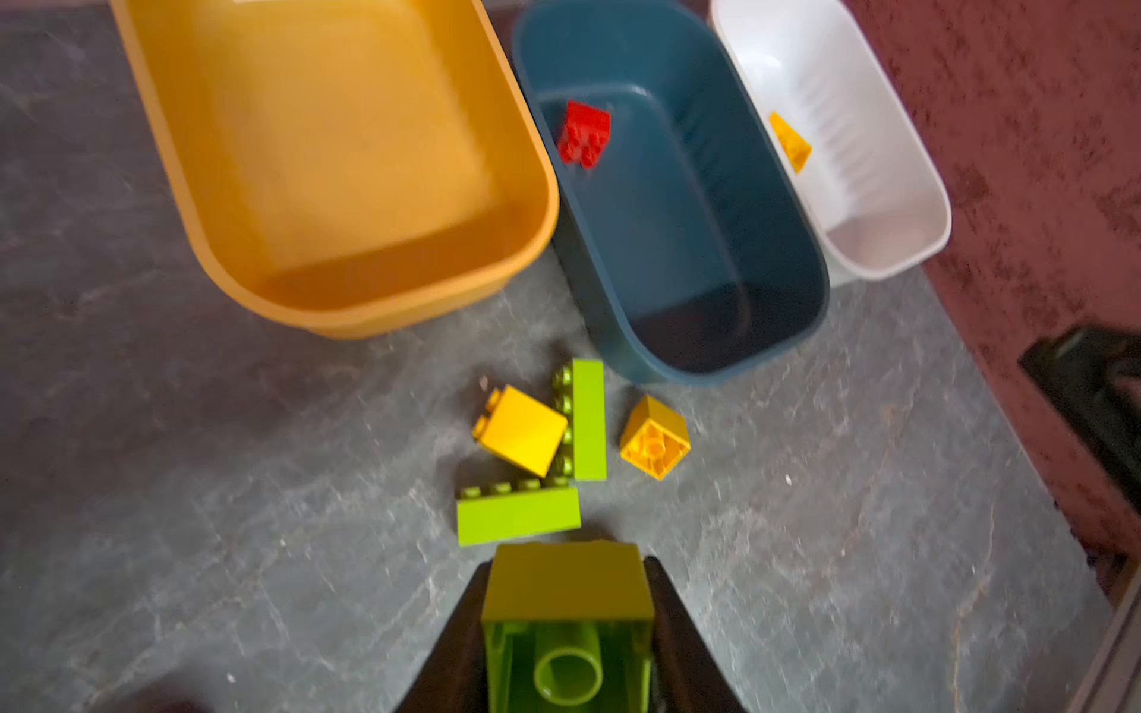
Under the rule 'ignore the lime green plastic brick at (x=567, y=641) unless it is the farther of it and the red square brick at (x=583, y=131) from the lens', is the lime green plastic brick at (x=567, y=641) ignored?
yes
Would the lime green plastic brick at (x=567, y=641) lead if the lime green plastic brick at (x=567, y=641) and the red square brick at (x=583, y=131) got reeled in toward the camera together?
yes
